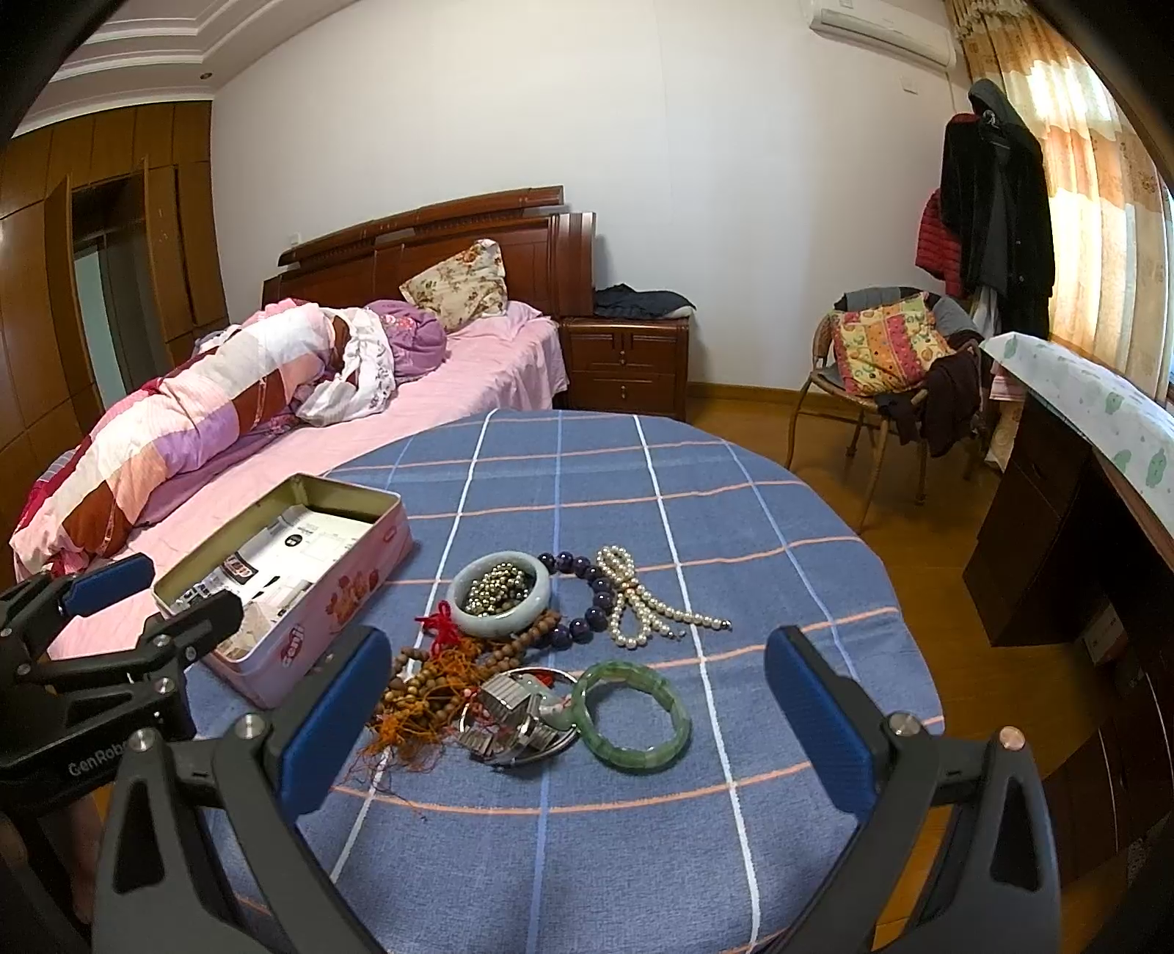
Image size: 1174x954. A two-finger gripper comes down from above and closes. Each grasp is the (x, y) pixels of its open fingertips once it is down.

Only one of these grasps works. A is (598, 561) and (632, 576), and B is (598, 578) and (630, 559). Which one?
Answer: B

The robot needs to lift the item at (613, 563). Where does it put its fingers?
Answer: [[599, 580], [634, 563]]

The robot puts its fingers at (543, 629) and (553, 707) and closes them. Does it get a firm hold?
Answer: No

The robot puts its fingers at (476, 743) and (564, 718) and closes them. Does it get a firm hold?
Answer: Yes

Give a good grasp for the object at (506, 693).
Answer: [[507, 787], [508, 670]]

